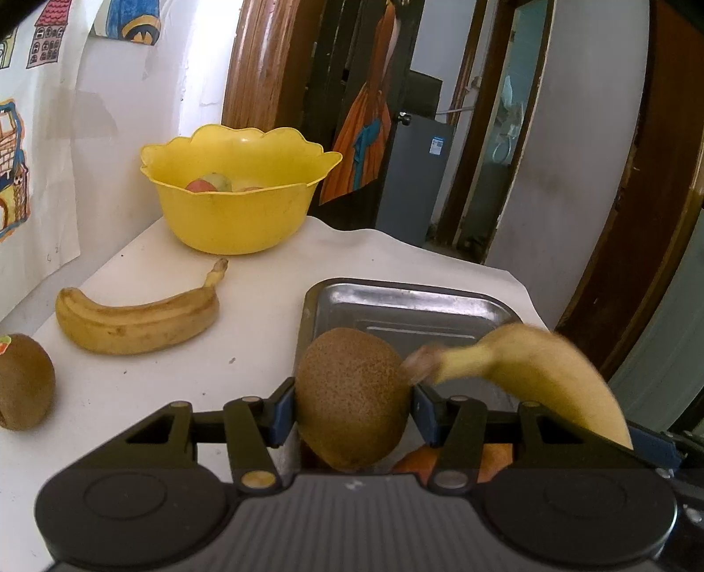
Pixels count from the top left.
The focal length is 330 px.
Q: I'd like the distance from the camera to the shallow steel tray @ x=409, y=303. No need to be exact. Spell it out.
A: thirty centimetres
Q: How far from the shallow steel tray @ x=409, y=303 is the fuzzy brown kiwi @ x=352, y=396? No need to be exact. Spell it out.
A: nineteen centimetres
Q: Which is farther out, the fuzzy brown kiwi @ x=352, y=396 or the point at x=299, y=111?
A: the point at x=299, y=111
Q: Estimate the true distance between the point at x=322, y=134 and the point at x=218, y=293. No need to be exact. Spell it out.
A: fifty-three centimetres
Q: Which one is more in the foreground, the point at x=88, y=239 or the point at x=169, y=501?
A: the point at x=169, y=501
